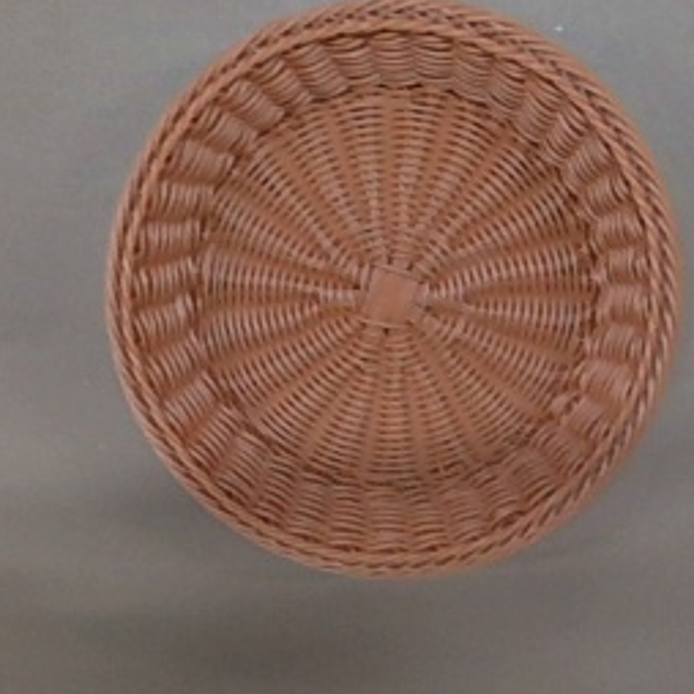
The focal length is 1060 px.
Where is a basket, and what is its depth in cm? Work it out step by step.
Position in the image: (394, 293)
Endpoints: (265, 546), (523, 30)
Size in the image = sqrt((523 - 265)^2 + (546 - 30)^2) = 577 px
Real size: about 29.1 cm
Depth = focal length * real size / size in the image = 1060 * 29.1 / 577 = 53.5 cm
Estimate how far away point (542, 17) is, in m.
0.557
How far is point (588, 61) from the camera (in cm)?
56.2
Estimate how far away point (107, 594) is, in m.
0.645
